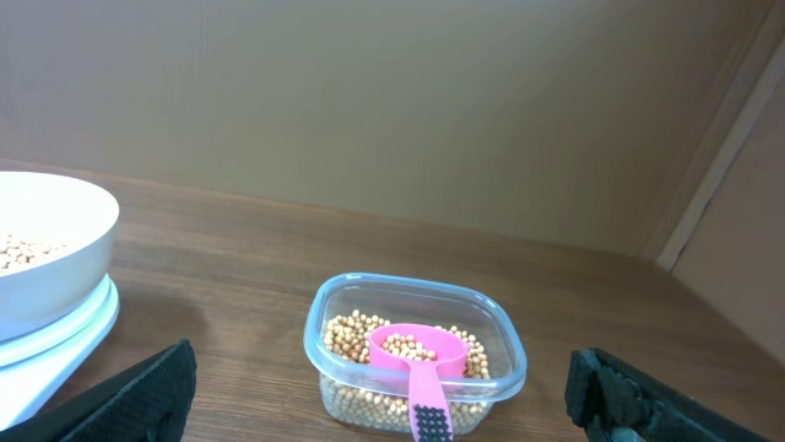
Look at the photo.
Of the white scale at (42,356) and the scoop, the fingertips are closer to the scoop.
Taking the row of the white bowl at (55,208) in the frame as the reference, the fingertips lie below it.
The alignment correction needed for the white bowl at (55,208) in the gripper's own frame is 28.9 cm left and 6.0 cm down.
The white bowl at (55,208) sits 38.0 cm from the gripper's fingertips.
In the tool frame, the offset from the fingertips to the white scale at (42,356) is 23.7 cm left, 12.5 cm down and 13.2 cm forward.
